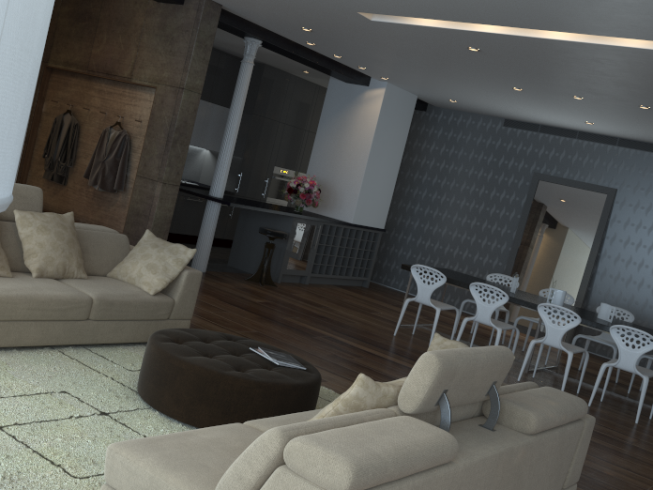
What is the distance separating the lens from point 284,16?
8.53 meters

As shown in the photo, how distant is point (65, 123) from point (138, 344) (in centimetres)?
475

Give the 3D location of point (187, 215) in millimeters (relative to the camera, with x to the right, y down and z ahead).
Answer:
(-2089, -443, 12379)

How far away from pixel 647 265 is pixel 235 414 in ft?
28.0

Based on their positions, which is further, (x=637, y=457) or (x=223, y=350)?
(x=637, y=457)

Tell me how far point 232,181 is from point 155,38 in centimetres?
449

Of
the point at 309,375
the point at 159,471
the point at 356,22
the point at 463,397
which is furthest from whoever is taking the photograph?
the point at 356,22

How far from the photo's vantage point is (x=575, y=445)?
4.36m

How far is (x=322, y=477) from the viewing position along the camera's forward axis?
2.50 metres

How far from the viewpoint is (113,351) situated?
5522mm

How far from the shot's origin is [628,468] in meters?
6.04

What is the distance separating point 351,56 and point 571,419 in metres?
6.86

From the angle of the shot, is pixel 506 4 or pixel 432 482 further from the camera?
pixel 506 4

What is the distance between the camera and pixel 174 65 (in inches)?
342

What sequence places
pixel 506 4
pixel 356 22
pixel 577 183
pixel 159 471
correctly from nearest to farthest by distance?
pixel 159 471
pixel 506 4
pixel 356 22
pixel 577 183

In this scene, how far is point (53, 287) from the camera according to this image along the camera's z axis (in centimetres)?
525

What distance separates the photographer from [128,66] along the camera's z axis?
29.8 feet

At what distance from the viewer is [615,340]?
25.7ft

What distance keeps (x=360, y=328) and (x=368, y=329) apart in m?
0.08

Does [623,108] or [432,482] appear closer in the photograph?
[432,482]

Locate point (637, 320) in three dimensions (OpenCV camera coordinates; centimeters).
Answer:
(419, 102, 1147)

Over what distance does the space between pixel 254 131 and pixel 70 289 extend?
8111 mm

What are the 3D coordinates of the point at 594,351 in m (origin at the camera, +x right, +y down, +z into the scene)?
(3.70, 1.47, 11.75)
